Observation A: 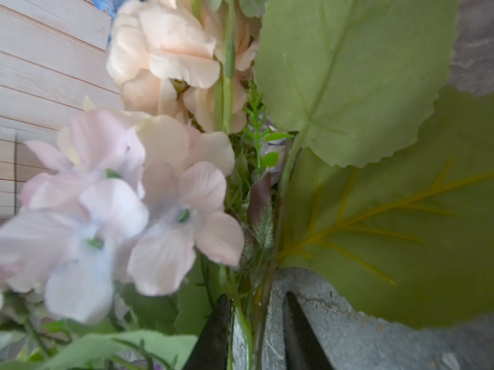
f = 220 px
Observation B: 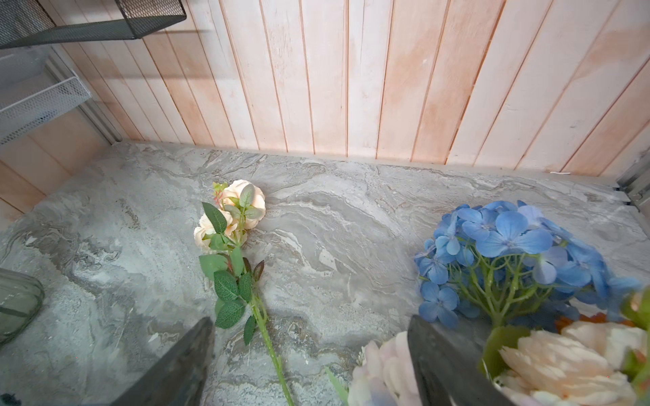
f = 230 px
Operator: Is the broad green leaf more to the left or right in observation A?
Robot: Right
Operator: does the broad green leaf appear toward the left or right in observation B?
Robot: Left
